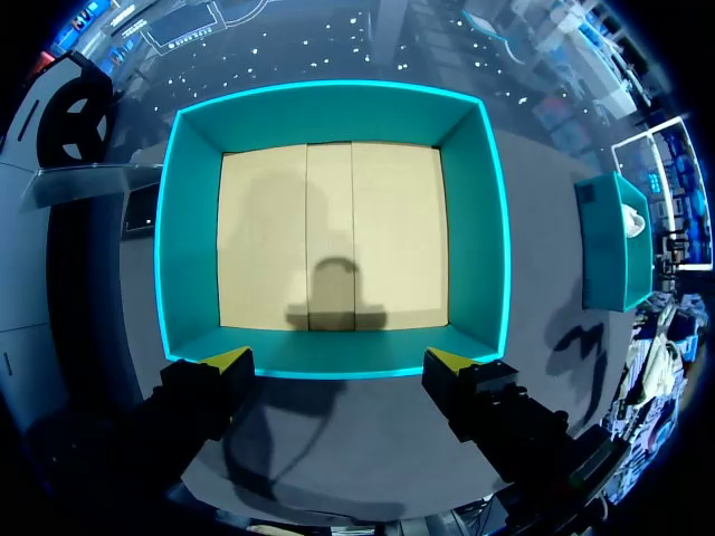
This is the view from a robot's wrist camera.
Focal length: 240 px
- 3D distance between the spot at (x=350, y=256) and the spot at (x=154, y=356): 432 mm
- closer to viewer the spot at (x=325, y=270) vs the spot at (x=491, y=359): the spot at (x=491, y=359)
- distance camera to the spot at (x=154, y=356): 324 mm
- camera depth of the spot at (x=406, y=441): 343 mm
